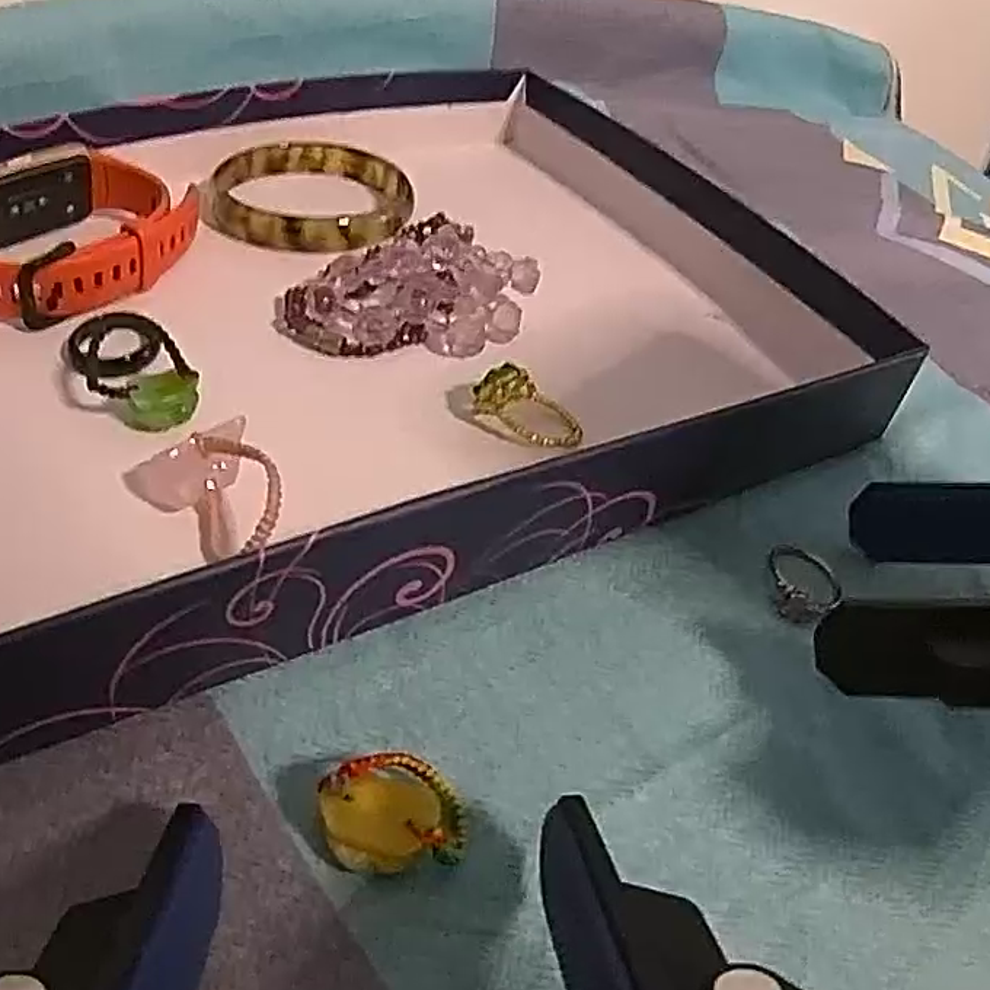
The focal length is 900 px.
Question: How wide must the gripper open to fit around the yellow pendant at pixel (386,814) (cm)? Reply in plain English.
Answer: Best guess: 2.2 centimetres.

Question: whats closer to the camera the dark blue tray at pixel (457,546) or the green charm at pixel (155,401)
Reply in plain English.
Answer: The dark blue tray sits closer.

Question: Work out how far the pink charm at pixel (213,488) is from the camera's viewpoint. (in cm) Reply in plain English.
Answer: The pink charm at pixel (213,488) sits about 17.4 centimetres away.

